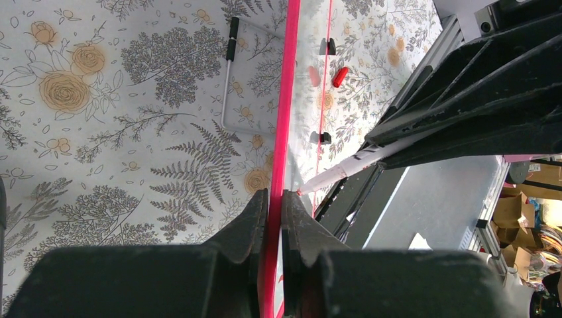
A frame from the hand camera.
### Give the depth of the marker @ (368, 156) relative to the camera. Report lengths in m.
Approx. 0.160 m.

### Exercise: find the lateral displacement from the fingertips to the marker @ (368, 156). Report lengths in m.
Right by 0.050 m.

